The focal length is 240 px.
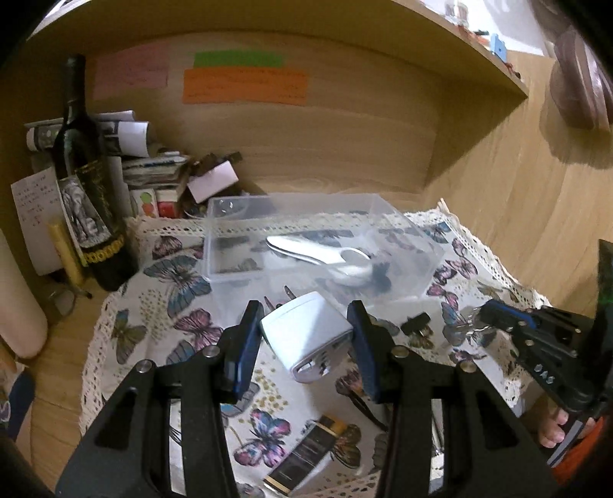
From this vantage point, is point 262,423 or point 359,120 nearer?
point 262,423

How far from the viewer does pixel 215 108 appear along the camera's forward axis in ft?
1.02

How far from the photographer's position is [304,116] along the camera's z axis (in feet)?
1.19

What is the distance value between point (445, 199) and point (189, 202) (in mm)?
504

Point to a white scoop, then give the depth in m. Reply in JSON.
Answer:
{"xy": [330, 254], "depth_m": 0.283}

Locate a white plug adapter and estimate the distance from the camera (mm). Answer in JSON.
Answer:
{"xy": [307, 337], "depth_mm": 93}

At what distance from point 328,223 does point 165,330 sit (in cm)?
29.9

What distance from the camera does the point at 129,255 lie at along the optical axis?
24.7 cm

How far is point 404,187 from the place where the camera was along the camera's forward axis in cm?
50.5

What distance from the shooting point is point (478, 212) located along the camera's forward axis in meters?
0.37

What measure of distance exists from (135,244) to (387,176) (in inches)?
19.33

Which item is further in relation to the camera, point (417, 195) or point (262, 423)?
point (417, 195)

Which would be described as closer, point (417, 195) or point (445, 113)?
point (445, 113)

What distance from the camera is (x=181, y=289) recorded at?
0.792ft

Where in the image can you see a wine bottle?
(90, 184)

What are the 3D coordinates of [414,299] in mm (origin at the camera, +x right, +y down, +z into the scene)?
(140, 68, 278)

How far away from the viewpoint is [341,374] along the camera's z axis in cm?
19.1

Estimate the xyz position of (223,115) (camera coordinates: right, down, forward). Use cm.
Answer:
(-13.6, -21.5, 32.3)

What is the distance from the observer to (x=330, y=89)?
0.34 m

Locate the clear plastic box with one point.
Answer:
[307, 245]

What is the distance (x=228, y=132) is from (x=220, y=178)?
9.4cm
